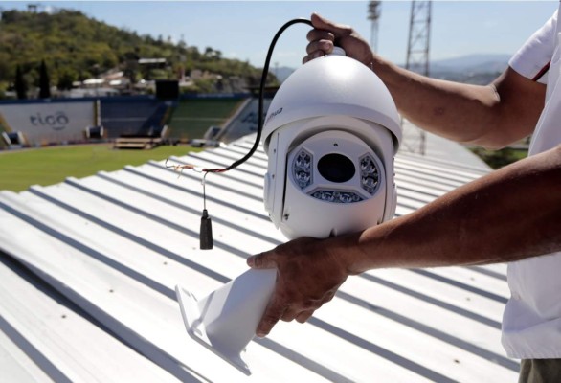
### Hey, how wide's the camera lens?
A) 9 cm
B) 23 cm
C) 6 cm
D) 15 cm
C

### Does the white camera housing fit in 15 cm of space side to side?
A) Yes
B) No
B

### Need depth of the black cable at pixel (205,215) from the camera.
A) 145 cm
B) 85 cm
A

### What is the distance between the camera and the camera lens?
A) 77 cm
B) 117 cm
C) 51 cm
B

